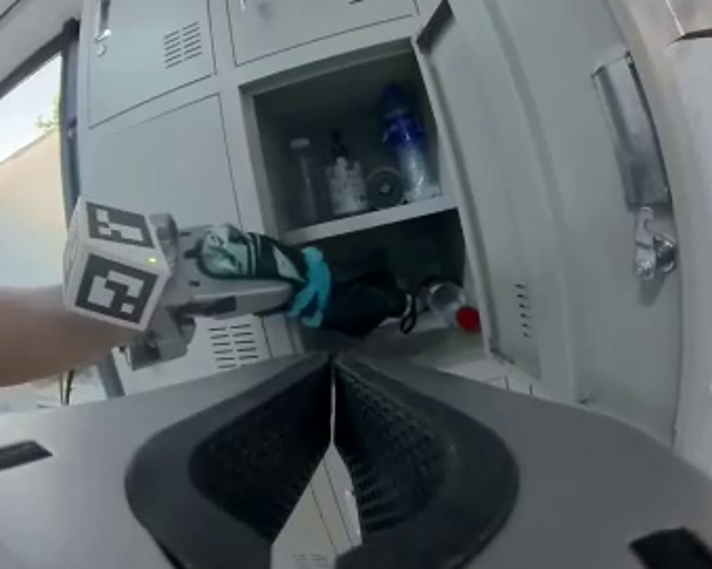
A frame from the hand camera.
> How far does the camera sit from the locker at [304, 109]?
48.0 centimetres
> distance from camera to the shelf at [354, 220]?
42.9 centimetres
> From this vantage point, how far off is the spot at pixel [562, 160]?
20.5 centimetres
